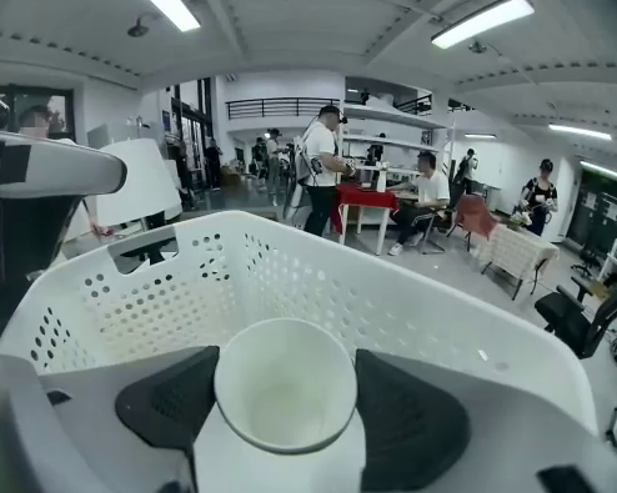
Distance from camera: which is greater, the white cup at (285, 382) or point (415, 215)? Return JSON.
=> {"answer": "point (415, 215)"}
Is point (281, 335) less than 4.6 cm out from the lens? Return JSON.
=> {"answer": false}
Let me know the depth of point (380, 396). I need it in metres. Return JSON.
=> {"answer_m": 0.063}
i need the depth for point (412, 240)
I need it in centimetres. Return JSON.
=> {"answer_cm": 236.8}
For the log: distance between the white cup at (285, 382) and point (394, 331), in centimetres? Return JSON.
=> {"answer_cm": 8.3}
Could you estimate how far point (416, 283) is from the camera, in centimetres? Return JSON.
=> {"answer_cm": 10.9}
